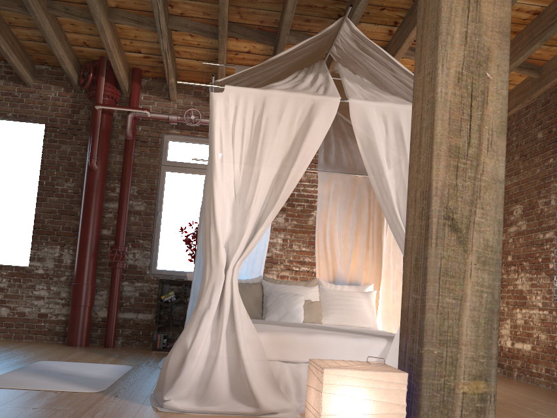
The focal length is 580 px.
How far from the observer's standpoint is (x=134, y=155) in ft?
23.8

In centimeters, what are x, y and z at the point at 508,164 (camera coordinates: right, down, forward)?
(279, -53, 700)

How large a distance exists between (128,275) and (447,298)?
555 centimetres

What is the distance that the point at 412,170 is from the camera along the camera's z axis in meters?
2.38

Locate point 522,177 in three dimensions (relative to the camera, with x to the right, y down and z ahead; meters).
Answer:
(2.81, -0.36, 6.63)

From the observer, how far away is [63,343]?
6777mm

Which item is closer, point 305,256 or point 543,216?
point 543,216

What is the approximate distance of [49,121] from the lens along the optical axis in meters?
7.21

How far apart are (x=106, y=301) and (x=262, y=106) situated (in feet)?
13.4

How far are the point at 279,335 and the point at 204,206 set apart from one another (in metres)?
1.00

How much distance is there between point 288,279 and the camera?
7245 millimetres

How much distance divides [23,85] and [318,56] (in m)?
4.40

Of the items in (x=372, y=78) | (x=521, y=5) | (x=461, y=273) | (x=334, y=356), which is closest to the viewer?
(x=461, y=273)

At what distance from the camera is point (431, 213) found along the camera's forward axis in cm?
212

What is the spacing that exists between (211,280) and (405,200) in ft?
4.63

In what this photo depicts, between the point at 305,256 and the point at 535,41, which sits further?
the point at 305,256

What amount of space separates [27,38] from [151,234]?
8.52 ft

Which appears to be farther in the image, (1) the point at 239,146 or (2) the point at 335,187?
(2) the point at 335,187

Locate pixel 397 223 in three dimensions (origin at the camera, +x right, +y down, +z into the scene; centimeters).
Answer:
(80, 10, 386)

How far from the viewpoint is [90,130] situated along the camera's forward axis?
6976mm

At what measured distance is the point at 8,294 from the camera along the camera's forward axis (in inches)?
270

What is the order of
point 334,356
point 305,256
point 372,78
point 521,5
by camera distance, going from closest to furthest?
point 334,356 < point 372,78 < point 521,5 < point 305,256

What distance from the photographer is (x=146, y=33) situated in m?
6.31
